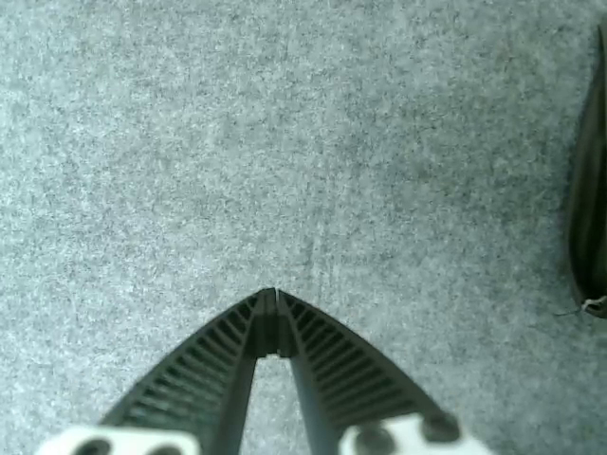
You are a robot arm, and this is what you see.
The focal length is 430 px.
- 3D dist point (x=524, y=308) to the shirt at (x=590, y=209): 6.0 cm
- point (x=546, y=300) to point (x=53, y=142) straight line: 28.9 cm
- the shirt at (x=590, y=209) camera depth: 21.5 cm
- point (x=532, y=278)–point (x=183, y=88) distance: 21.4 cm
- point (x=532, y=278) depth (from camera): 22.4 cm
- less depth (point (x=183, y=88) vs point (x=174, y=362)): point (x=174, y=362)
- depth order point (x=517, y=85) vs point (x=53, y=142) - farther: point (x=53, y=142)
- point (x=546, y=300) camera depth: 22.4 cm
